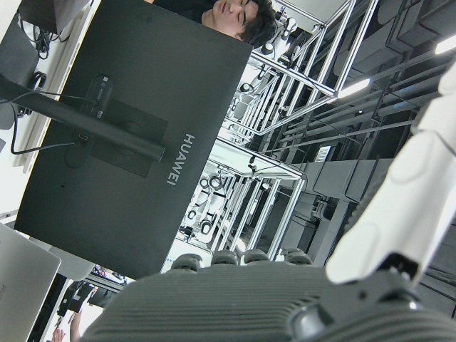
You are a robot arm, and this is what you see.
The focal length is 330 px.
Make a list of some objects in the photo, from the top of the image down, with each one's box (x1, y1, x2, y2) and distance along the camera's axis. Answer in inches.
- black Huawei monitor: [15, 0, 252, 279], 25.6 in
- silver laptop: [0, 224, 61, 342], 28.9 in

